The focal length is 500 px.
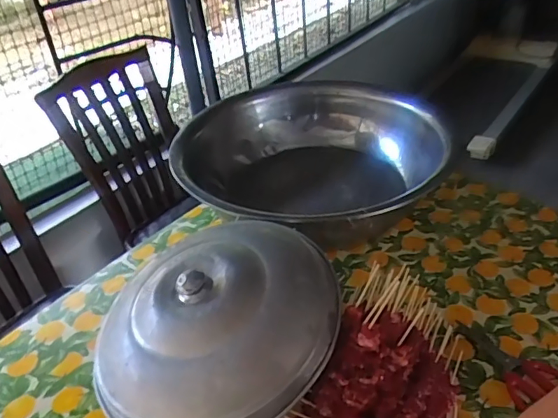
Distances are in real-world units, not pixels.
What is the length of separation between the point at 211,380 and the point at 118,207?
117.9 centimetres

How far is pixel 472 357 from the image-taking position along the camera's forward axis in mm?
791

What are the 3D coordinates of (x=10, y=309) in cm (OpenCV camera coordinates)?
(-73.2, 27.4, 138.8)

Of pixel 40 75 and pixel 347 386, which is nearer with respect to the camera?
pixel 347 386

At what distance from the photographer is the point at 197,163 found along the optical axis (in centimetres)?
113.6

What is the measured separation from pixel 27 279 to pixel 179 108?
47.14 inches

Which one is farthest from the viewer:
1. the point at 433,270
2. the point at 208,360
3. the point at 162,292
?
the point at 433,270

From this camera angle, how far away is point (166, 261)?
76.5 centimetres

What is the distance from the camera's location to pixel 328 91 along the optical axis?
1.403m

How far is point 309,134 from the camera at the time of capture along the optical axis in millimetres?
1327

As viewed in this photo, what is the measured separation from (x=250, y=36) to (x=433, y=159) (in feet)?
4.726

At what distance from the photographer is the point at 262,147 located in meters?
1.353

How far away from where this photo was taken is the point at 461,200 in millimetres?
1157

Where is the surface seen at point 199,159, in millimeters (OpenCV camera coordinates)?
(-178, -112, 1138)

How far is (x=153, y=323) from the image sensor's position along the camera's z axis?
668mm

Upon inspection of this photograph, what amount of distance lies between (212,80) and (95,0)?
0.529 metres

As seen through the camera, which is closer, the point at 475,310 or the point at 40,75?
the point at 475,310

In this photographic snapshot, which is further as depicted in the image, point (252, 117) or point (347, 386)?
point (252, 117)

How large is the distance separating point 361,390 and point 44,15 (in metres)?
1.392

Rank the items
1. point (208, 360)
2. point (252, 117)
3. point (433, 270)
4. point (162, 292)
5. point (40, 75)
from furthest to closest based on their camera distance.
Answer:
point (40, 75) > point (252, 117) > point (433, 270) > point (162, 292) > point (208, 360)

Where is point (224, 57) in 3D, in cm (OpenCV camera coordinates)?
(-24.3, -67.8, 227.9)

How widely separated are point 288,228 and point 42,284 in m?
0.948

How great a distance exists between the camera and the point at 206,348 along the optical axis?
0.614 metres
